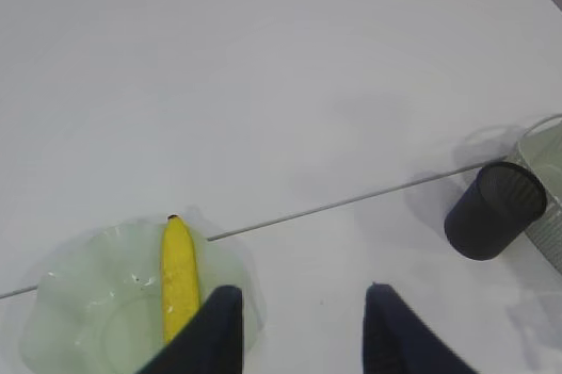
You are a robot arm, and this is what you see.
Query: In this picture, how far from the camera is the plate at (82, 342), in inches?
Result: 21.0
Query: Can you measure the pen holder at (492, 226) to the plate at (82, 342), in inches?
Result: 18.1
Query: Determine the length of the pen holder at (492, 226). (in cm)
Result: 13.0
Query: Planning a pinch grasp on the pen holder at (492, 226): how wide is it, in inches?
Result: 3.1
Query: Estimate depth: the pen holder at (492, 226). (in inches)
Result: 23.7
